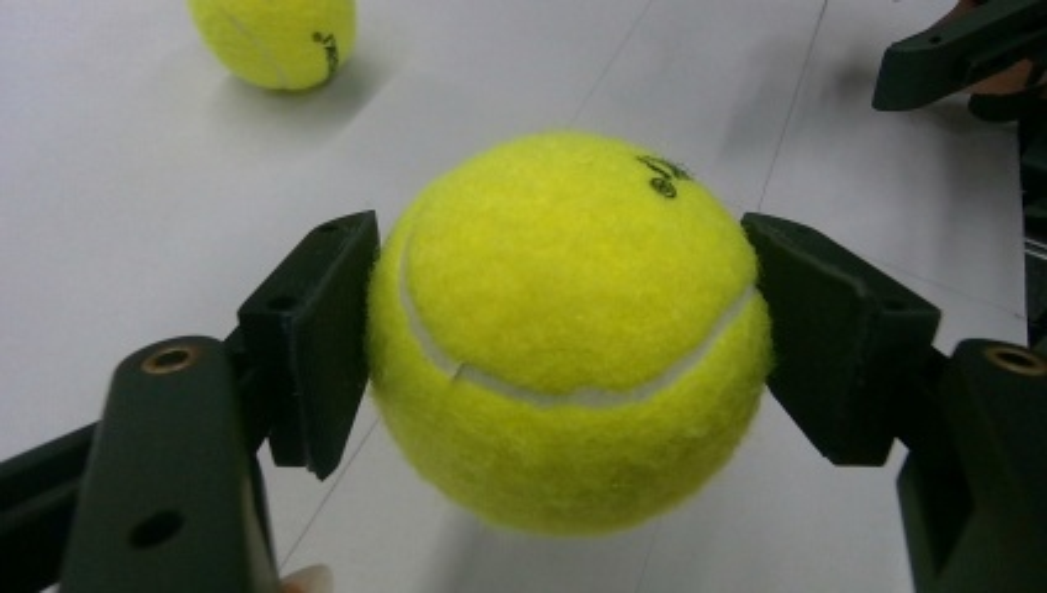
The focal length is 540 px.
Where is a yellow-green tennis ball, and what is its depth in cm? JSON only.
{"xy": [277, 40], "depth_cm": 20.9}
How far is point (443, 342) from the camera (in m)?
0.062
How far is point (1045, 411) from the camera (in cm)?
6.0
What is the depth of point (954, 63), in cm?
16.0
